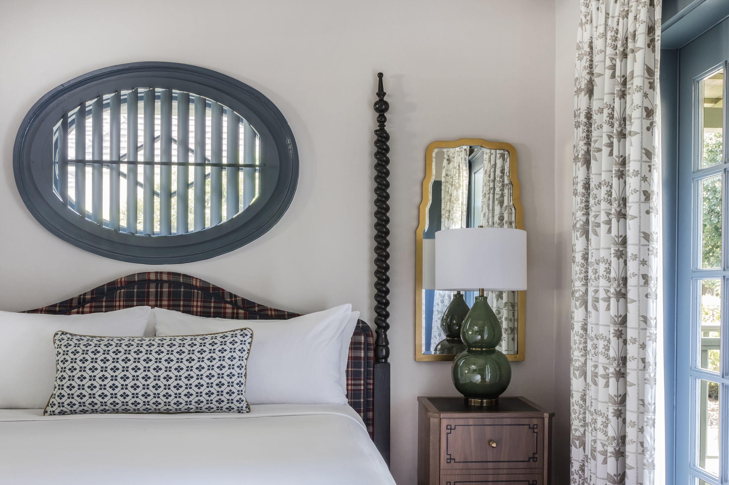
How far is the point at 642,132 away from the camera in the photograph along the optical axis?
1.70 metres

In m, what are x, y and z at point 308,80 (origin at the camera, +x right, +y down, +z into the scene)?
(-0.28, -0.83, 2.59)

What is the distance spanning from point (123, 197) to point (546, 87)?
2.24 meters

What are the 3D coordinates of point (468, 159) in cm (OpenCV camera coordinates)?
(53, -43, 261)

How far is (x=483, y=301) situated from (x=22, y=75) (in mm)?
2466

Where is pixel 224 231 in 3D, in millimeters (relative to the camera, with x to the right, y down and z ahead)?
(-685, -52, 2484)

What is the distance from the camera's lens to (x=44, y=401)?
6.56ft

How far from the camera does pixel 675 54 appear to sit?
1.94 meters

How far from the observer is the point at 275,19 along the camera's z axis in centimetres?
259

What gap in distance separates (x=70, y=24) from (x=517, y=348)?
2750mm

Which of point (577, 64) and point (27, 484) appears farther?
point (577, 64)

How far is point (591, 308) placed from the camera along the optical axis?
190 cm

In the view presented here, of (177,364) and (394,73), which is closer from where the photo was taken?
(177,364)

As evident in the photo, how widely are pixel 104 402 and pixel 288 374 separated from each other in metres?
0.67

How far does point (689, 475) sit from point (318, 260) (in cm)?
172

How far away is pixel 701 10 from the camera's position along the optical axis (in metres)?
1.70

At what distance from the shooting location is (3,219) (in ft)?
7.99

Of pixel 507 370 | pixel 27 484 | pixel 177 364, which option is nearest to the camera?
pixel 27 484

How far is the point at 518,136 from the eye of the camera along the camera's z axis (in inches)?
105

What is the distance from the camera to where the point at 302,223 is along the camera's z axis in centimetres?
254

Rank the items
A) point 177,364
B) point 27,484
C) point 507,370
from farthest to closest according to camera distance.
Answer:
point 507,370, point 177,364, point 27,484

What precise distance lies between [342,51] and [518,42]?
36.9 inches

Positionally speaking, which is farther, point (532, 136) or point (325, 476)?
point (532, 136)
